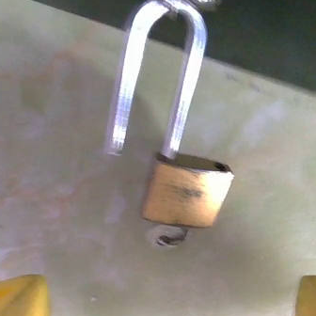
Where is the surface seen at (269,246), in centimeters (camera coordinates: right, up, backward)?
(4.6, -3.6, -15.0)

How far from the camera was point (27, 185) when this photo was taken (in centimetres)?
16.9

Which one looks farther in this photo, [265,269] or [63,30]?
[63,30]

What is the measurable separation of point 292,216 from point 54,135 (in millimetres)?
109

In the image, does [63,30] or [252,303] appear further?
[63,30]

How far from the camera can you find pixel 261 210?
0.152 meters

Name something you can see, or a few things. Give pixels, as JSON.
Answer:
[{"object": "silver shackle", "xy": [186, 88]}]

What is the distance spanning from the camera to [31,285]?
83mm

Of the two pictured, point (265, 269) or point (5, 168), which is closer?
point (265, 269)

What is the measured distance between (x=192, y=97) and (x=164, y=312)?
9.2 cm

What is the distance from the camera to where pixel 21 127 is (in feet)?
0.564

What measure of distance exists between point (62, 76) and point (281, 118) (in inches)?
3.94

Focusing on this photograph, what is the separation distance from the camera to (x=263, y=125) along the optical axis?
0.510ft

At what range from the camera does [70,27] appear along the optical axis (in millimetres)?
173

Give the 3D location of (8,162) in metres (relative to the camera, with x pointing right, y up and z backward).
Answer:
(-0.069, -0.002, -0.171)

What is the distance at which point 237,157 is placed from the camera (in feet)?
0.511

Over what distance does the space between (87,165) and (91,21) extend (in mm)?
68

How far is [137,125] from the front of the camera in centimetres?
16.4
